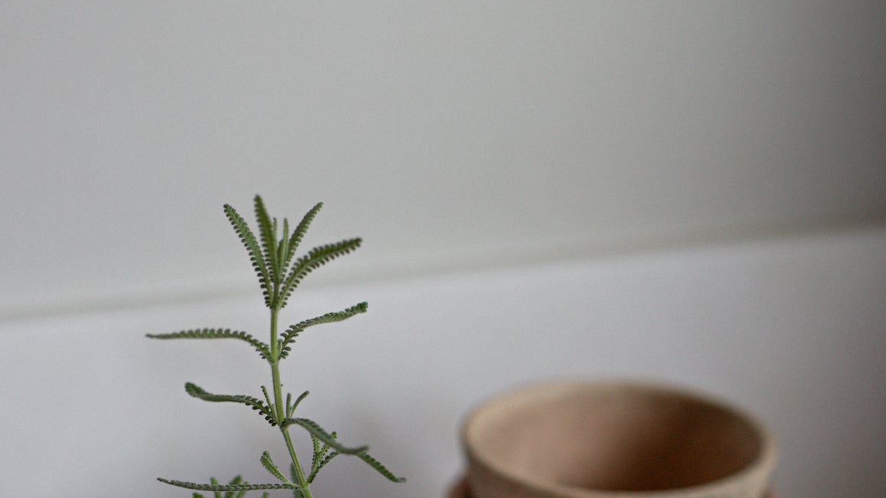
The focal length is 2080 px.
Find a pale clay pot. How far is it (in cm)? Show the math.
Location: (616, 468)
Edges: (469, 459), (768, 480)
Size in the image = sqrt((768 - 469)^2 + (480 - 459)^2) = 300 px
Physical size ≈ 10.4 cm
Depth = focal length * physical size / size in the image = 2080 * 10.4 / 300 = 72.1 cm
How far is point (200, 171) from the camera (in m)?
0.701
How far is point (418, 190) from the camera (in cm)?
73.9
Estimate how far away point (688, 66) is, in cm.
76.8
